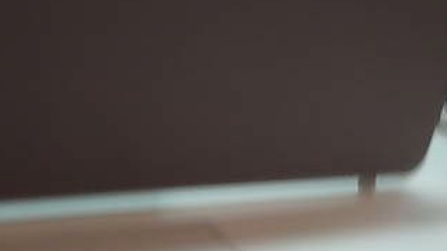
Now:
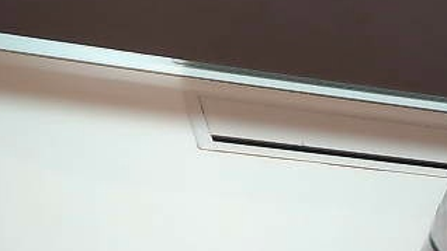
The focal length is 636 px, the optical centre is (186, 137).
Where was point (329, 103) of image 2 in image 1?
[7, 230]
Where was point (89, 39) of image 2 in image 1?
out of view
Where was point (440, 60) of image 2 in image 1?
[108, 169]
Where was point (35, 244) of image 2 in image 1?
out of view
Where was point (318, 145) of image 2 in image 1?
out of view
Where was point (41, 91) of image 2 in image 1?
out of view
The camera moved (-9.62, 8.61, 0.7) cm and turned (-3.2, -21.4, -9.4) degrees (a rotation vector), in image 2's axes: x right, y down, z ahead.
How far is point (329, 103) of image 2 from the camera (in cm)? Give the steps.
In image 1: (7, 230)
Lens distortion: small
Without the rotation = (7, 230) rotated by (3.2, 21.4, 9.4) degrees = (239, 181)
Disparity in x = 239 − 329 = -90 px
Pixels from centre = 239 − 186 = 53 px
Depth = (focal length × move right − pixels from centre × move ahead) / disparity = (636 × (-9.62) − 53 × 0.7) / (-90) = (-6118.32 − 37.1) / (-90) = -6155.42 / (-90) = 68.4 cm
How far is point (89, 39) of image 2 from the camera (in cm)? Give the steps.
In image 1: out of view, so can't triangulate
Depth ≈ 65.5 cm
